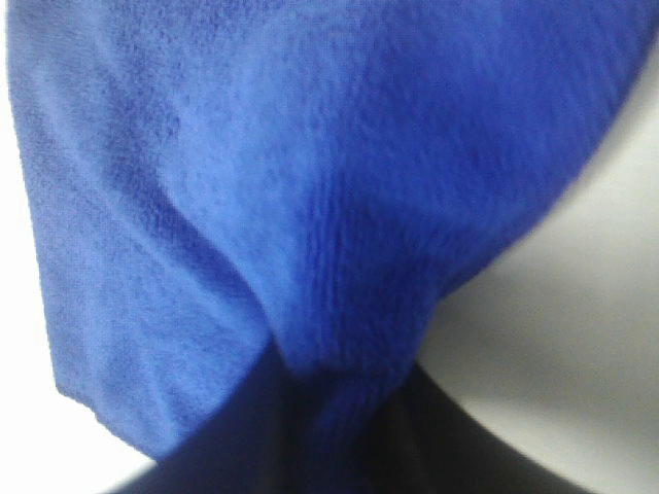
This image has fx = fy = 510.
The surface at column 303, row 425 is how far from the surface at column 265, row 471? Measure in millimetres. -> About 22 millimetres apart.
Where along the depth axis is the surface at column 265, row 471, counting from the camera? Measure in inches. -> 2.6 inches.
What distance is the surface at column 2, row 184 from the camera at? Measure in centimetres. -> That's 18.8 centimetres.
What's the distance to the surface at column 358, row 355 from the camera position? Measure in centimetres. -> Approximately 8.9 centimetres.
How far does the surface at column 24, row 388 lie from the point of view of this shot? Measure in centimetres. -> About 23.1 centimetres from the camera.
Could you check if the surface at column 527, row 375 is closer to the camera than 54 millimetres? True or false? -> False.
